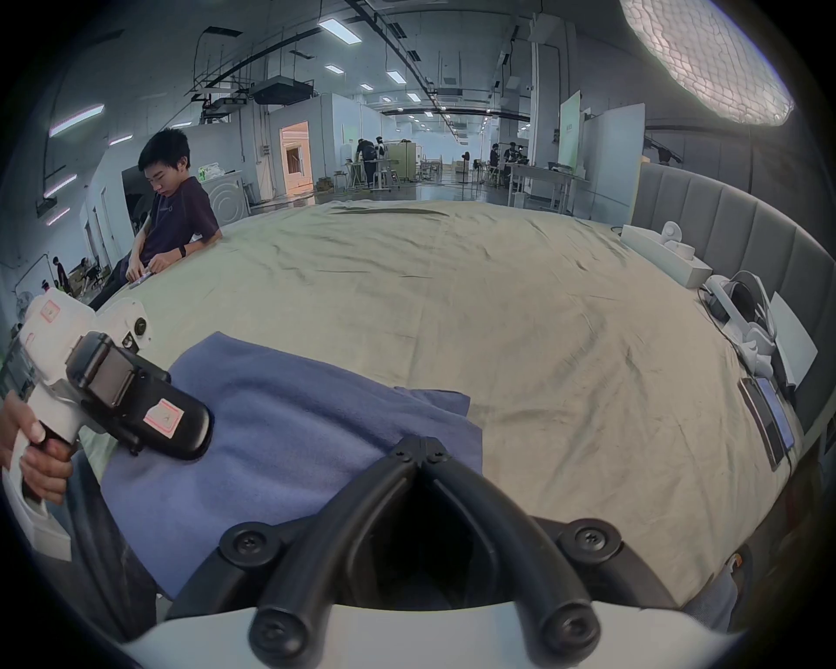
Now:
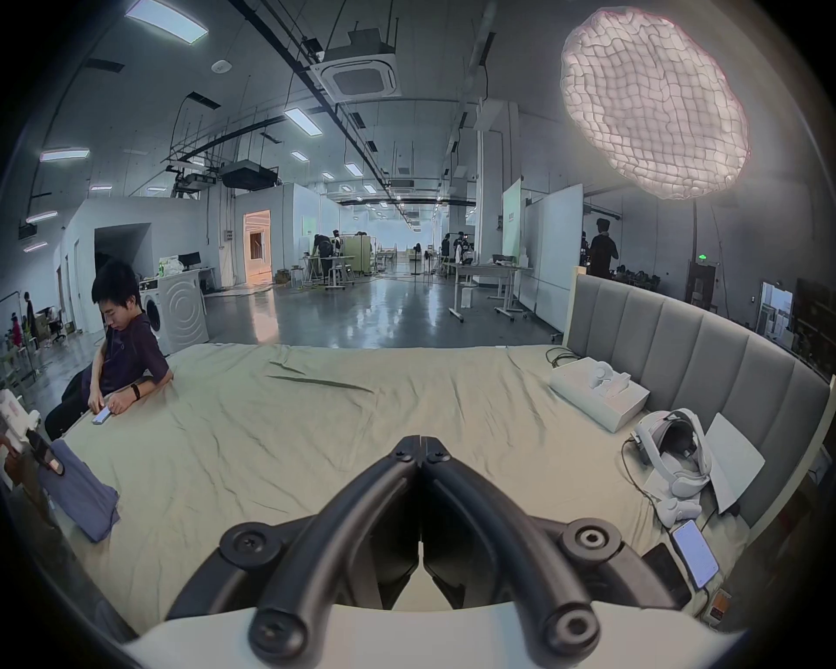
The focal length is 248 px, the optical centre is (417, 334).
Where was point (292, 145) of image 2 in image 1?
[326, 58]
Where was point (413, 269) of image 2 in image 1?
[460, 179]
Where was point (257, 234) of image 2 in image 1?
[295, 149]
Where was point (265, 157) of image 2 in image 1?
[298, 73]
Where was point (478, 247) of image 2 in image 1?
[532, 159]
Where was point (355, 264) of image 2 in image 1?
[401, 170]
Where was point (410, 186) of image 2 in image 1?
[458, 96]
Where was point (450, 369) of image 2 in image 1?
[521, 215]
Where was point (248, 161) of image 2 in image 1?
[280, 77]
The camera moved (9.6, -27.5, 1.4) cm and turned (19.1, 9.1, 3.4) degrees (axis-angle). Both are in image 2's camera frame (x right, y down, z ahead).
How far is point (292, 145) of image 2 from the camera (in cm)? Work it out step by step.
Same point in image 1: (326, 58)
Lens distortion: too large to triangulate
Estimated depth ≈ 497.2 cm
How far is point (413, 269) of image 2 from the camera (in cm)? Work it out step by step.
Same point in image 1: (460, 179)
Lens distortion: too large to triangulate
Estimated depth ≈ 653.0 cm
